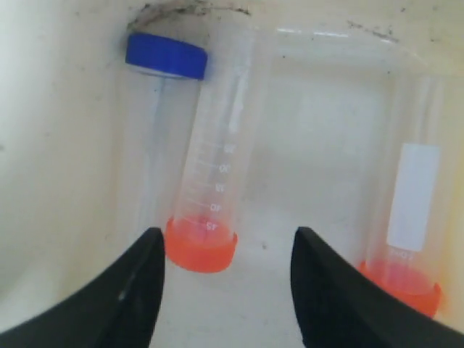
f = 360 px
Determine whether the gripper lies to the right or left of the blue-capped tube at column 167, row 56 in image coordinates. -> Right
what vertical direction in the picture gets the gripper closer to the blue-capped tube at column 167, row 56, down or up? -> Up
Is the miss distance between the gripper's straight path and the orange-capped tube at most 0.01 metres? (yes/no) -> No
